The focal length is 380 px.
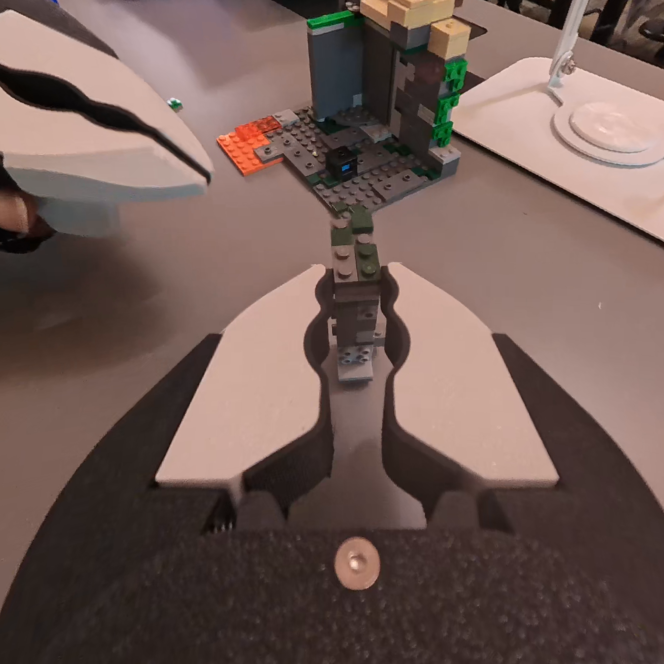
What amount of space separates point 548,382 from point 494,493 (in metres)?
0.03

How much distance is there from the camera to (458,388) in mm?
80

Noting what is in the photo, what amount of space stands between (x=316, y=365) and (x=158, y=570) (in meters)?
0.06

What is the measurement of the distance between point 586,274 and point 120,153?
23.7 centimetres

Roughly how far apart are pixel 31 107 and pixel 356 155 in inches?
6.71

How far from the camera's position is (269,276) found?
0.22 meters

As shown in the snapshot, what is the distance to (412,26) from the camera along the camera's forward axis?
0.627 feet

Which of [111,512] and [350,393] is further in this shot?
[350,393]

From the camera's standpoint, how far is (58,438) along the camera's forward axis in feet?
0.60

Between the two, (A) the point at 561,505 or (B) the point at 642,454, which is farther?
(B) the point at 642,454

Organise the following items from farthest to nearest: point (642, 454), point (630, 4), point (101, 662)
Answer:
point (630, 4) → point (642, 454) → point (101, 662)

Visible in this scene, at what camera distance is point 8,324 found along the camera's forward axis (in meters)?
0.21

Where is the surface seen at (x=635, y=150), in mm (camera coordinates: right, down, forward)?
(221, -133, 251)

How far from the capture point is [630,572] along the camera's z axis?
53 mm

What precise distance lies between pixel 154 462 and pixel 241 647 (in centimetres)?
3.3

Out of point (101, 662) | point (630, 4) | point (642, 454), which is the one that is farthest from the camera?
point (630, 4)

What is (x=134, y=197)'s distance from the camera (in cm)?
13.4

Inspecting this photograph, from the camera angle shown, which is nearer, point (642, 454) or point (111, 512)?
point (111, 512)

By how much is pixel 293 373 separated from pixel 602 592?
6.0 centimetres

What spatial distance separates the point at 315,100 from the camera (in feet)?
0.88

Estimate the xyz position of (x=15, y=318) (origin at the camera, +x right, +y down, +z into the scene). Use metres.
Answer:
(-0.165, -0.010, 0.215)

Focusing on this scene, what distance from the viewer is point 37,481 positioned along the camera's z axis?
0.17m

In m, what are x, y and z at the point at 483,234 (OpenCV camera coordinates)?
(0.097, -0.064, 0.231)
